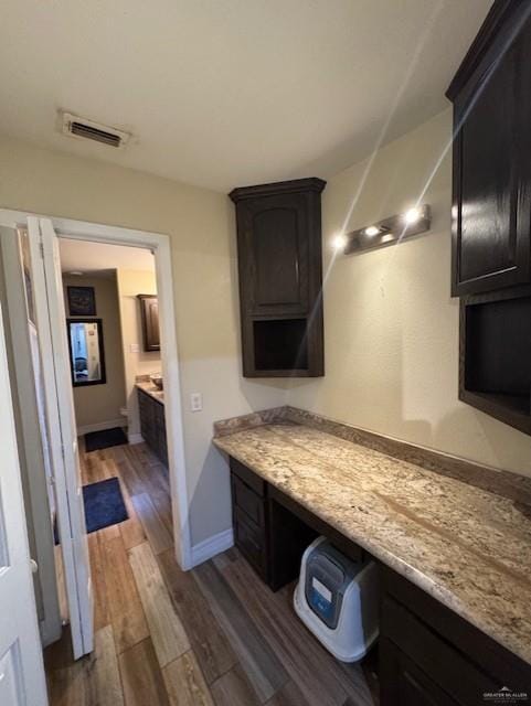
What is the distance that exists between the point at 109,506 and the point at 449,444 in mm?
2857

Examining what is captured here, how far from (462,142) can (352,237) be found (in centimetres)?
67

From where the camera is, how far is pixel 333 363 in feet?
6.36

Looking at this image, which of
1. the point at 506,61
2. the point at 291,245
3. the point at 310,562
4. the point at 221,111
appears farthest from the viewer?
the point at 291,245

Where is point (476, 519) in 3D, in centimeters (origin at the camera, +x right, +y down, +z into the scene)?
(76, 60, 105)

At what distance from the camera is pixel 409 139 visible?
142cm

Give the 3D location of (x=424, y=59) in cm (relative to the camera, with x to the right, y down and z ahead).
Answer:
(56, -103, 102)

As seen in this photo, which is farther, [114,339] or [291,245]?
[114,339]

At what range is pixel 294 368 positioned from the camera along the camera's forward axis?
81.0 inches

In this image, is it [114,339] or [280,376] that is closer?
[280,376]

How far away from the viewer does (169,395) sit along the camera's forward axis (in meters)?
1.83

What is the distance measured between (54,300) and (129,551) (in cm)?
187

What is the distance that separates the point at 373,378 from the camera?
67.1 inches

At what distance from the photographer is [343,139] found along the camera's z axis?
1.45m

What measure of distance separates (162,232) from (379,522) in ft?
5.98

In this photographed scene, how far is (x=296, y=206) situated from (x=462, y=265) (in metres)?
1.12

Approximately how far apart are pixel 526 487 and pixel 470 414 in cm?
31

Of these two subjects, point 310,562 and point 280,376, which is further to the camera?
point 280,376

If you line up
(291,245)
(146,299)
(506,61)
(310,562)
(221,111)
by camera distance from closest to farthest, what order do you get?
(506,61) → (221,111) → (310,562) → (291,245) → (146,299)

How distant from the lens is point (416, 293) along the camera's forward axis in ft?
4.76

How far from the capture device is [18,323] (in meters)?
1.37

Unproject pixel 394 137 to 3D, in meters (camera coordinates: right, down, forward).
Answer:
(0.65, -1.08, 1.46)

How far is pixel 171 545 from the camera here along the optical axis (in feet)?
7.14
